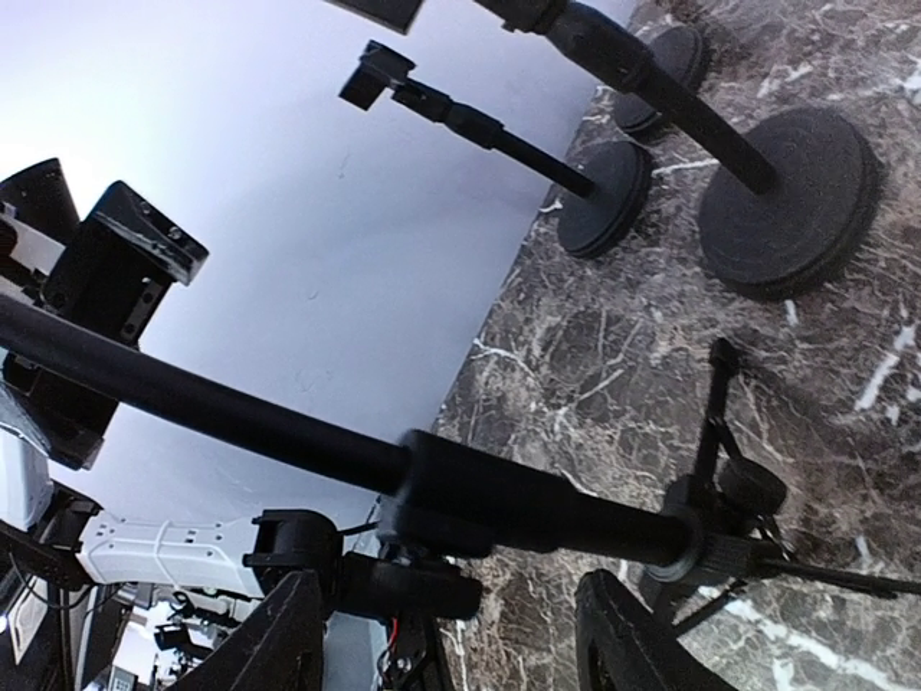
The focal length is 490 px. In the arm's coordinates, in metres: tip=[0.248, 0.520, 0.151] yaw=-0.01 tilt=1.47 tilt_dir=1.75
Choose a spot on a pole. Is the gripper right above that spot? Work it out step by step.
Pole: at (533, 504)
Going straight down, the gripper lands at: (774, 630)
Offset right in the image ≈ 0.020 m, ignoring height (the point only appears left of the landing spot because of the viewpoint)
Offset up in the image ≈ 0.015 m
Image right, in the arm's axes = (cos(yaw), sin(yaw)) = (cos(-0.01), sin(-0.01)) = (1.000, -0.010)
Image up, in the arm's axes = (-sin(yaw), cos(yaw)) = (0.010, 1.000)
Move = offset right × image right + offset up × image up = 0.020 × (1.000, -0.010) + 0.015 × (0.010, 1.000) = (0.020, 0.015) m
New position = tip + move = (0.248, 0.520) + (0.020, 0.015) = (0.268, 0.535) m
Distance to move = √(0.020² + 0.015²) = 0.025 m
Lined up (within 0.02 m)? 0.025 ≥ 0.02, so no
